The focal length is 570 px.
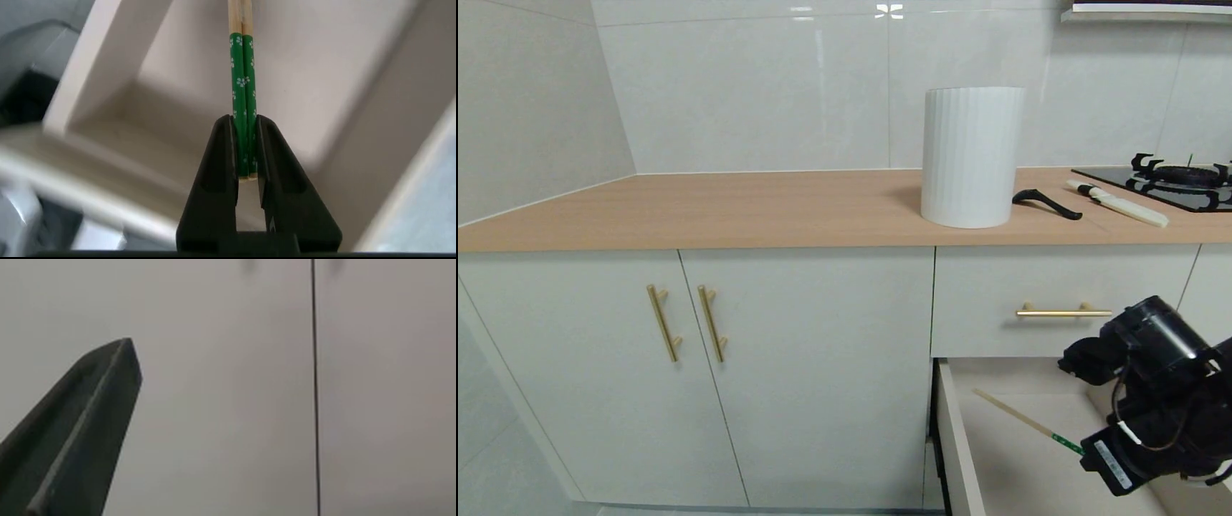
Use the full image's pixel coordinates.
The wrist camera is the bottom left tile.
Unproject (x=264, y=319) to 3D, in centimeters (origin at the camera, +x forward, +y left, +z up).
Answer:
(54.5, -3.7, 6.5)

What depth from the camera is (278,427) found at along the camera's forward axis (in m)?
0.62

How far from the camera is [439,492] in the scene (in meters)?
0.64

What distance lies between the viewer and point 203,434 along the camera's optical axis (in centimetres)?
64.0

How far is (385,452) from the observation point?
61.9cm

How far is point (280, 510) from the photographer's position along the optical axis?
0.70 metres

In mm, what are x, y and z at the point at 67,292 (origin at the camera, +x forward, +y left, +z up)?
(560, 146, 88)

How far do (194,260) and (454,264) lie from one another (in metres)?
0.23

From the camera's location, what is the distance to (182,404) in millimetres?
619

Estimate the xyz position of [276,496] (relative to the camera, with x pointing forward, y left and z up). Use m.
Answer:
(0.682, -0.061, -0.129)

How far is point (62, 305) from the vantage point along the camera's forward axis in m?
0.57

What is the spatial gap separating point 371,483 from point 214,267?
312mm

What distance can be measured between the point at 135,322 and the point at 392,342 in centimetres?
24.8

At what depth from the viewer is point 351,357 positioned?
55.5 centimetres

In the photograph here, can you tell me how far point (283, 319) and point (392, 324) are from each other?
103 mm

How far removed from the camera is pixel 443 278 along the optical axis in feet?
1.61

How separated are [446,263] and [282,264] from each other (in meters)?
0.15
